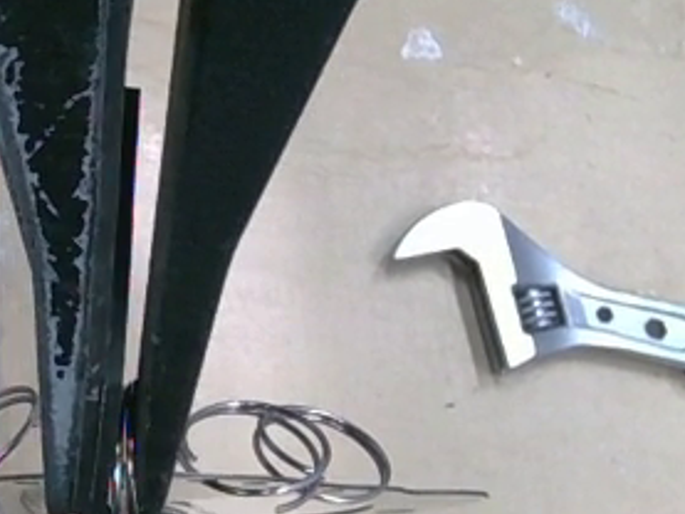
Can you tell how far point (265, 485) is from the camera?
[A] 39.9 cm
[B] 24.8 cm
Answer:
A
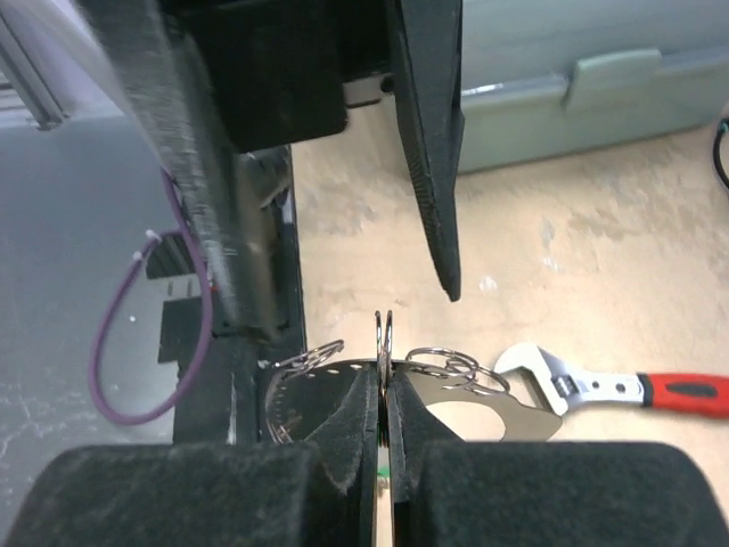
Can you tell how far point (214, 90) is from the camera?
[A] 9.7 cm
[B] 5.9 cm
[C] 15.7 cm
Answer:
C
